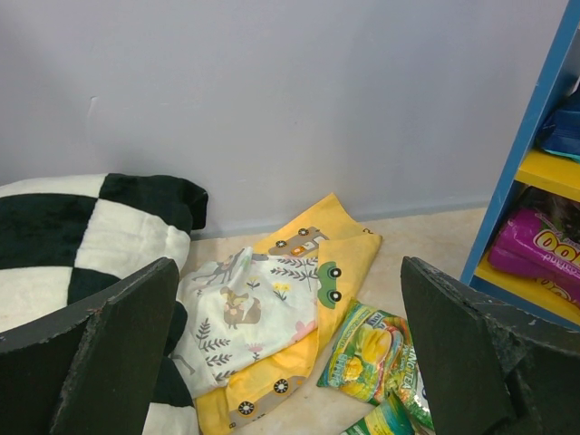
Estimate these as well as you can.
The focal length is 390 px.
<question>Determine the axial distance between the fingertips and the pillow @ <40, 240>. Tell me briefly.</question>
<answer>162 mm forward.</answer>
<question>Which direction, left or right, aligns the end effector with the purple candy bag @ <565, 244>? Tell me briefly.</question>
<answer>Right, that's it.</answer>
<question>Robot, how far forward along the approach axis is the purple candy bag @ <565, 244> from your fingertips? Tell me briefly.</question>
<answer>Looks like 148 mm.</answer>
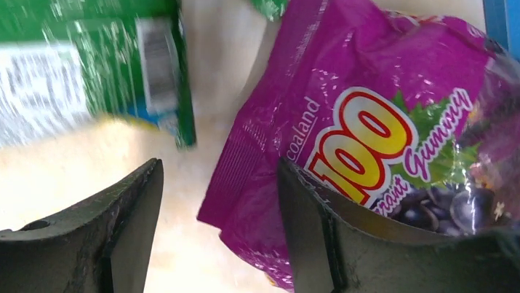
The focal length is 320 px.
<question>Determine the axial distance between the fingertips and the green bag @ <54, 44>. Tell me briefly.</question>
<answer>17 mm forward.</answer>
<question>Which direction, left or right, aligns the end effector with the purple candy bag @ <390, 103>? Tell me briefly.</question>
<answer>Right, that's it.</answer>
